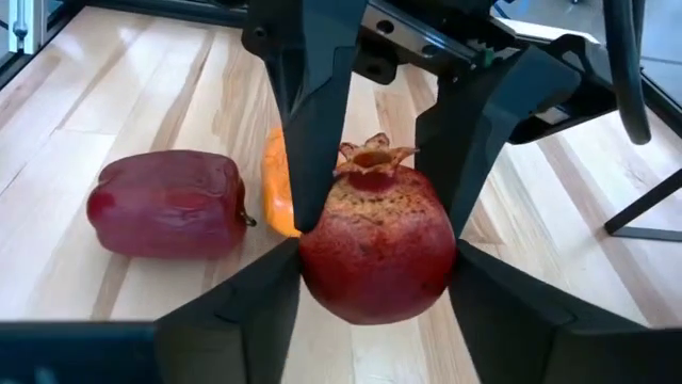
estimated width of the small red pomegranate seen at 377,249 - 4 centimetres.
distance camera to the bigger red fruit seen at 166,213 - 18 centimetres.
